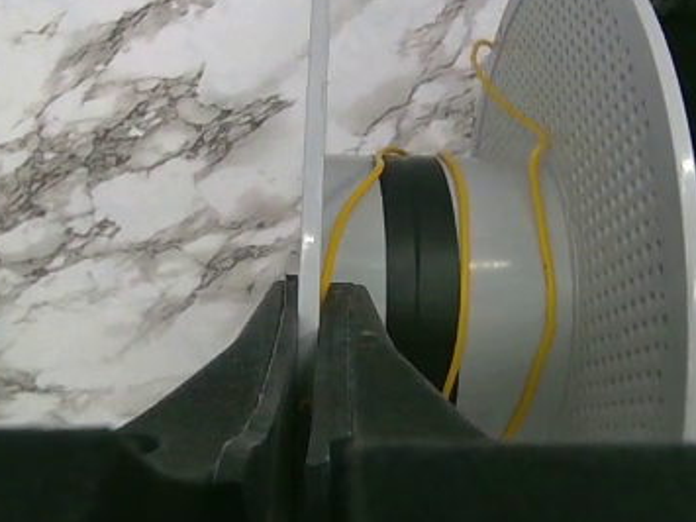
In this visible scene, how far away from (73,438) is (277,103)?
0.428 m

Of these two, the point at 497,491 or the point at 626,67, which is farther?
the point at 626,67

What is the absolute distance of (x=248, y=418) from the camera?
0.083 m

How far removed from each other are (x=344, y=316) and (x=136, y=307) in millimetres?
315

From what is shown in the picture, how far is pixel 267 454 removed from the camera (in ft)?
0.232

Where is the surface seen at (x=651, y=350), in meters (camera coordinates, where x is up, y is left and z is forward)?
(-0.016, -0.055, 0.139)

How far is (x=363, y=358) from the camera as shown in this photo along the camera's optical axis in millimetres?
103

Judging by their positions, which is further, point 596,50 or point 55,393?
point 55,393

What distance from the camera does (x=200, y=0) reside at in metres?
0.463

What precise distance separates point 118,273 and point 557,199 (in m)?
0.294

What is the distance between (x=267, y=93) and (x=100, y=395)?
0.193 metres

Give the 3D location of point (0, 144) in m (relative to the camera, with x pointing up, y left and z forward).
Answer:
(0.066, 0.196, 0.430)

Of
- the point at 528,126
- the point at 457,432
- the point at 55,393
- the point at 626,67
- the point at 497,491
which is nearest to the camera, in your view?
the point at 497,491

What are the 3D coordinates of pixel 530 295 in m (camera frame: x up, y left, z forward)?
(-0.008, -0.042, 0.177)

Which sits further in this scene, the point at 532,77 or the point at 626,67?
the point at 532,77

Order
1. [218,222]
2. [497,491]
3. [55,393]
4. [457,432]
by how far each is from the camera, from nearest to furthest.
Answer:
[497,491], [457,432], [55,393], [218,222]

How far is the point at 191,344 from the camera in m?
0.413

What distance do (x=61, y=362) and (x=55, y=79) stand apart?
0.164 metres

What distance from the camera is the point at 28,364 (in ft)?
1.324

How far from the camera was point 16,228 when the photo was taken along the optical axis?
16.52 inches

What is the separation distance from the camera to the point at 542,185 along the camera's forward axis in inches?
7.34

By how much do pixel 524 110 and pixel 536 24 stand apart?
0.023 meters

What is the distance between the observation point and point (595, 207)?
0.542 feet
